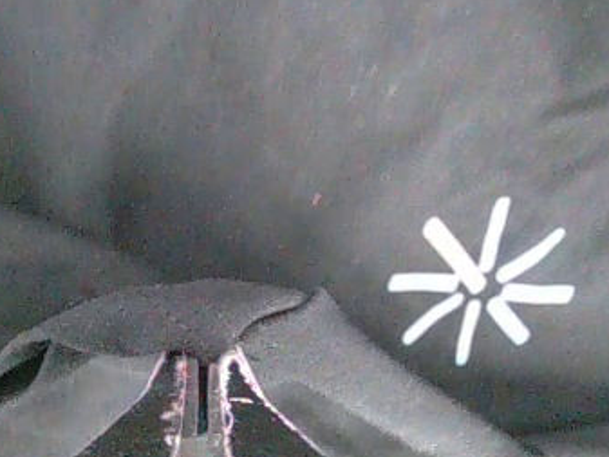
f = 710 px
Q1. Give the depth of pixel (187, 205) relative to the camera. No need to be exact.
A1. roughly 18 centimetres

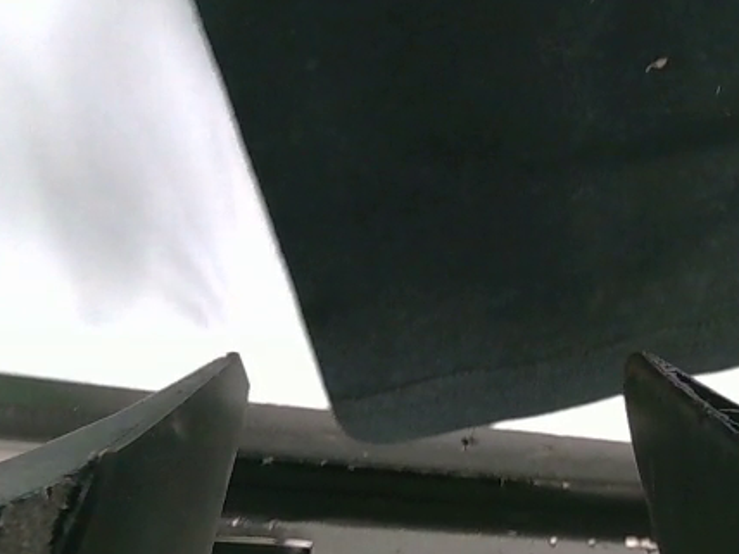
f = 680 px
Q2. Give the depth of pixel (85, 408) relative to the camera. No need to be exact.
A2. roughly 17 centimetres

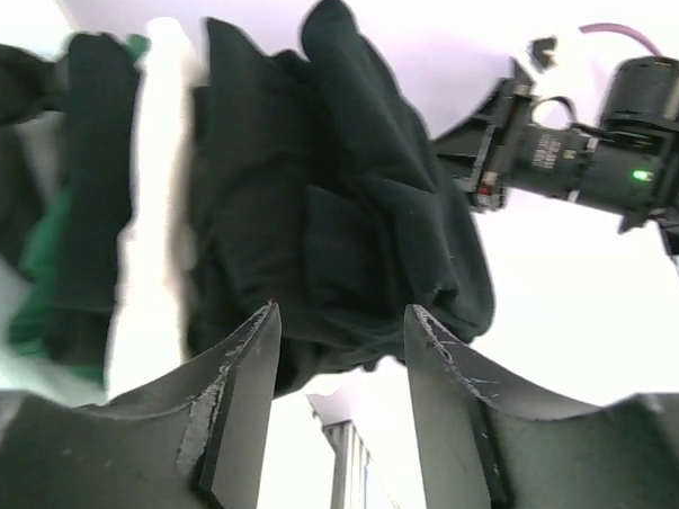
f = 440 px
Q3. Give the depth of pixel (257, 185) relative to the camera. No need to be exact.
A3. roughly 20 centimetres

